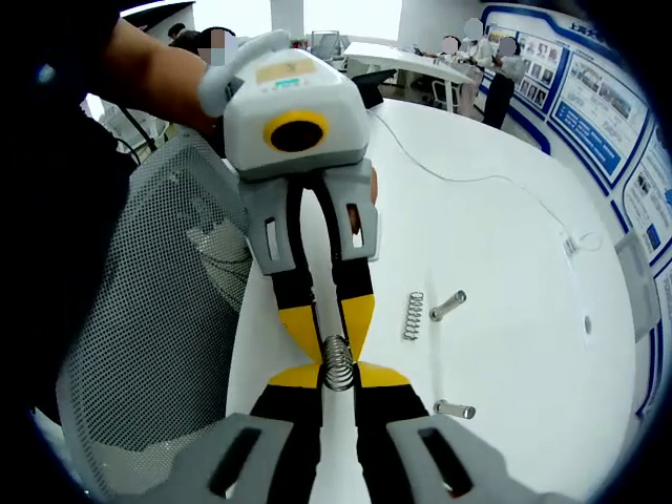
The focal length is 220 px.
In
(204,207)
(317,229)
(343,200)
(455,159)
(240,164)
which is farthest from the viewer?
(455,159)

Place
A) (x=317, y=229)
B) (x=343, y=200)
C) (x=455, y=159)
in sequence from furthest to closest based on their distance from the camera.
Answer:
(x=455, y=159) → (x=317, y=229) → (x=343, y=200)

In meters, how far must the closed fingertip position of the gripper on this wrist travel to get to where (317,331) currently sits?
0.026

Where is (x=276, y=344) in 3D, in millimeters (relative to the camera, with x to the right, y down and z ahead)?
(-64, 87, 206)

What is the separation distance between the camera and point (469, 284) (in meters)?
0.245

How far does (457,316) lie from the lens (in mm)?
224

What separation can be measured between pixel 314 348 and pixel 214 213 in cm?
19.9

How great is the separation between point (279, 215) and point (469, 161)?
454mm

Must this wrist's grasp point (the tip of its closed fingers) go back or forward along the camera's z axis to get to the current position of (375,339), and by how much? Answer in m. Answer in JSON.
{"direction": "forward", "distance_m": 0.087}

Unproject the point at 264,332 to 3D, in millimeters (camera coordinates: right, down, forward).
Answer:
(-79, 76, 212)

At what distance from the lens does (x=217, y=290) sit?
0.753 feet

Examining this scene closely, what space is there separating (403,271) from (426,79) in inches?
95.98

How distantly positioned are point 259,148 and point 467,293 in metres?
0.263

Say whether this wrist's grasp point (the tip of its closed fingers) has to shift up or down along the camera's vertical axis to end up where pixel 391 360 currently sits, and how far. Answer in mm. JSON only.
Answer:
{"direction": "down", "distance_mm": 40}

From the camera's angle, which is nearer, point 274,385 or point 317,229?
point 274,385

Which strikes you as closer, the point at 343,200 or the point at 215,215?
the point at 343,200

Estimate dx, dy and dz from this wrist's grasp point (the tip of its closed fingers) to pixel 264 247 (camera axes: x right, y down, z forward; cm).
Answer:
(-4.9, -6.9, 0.1)

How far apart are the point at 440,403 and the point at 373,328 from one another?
0.363 feet

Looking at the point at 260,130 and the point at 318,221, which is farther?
the point at 318,221

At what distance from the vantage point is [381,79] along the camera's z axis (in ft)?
1.436

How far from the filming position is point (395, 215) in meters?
0.295

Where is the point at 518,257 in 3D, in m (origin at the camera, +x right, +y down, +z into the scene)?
(0.283, -0.002, 0.268)

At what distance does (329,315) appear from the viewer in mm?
224

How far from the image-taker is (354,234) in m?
0.132

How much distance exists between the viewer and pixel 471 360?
0.197 metres

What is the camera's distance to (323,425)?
0.166 metres

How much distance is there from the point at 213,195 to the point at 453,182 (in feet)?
1.241
